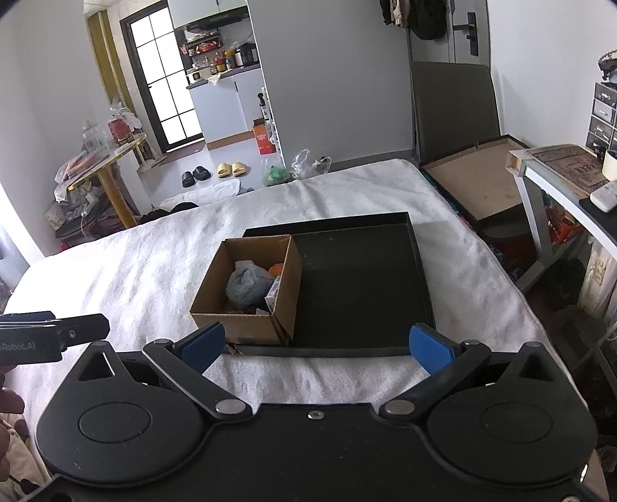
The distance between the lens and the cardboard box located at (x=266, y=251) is 58.0 centimeters.
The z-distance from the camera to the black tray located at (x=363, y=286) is 55.0 centimeters.
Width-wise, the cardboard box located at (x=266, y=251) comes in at 17.8 centimeters.
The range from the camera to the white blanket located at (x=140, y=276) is 71.3 centimeters.
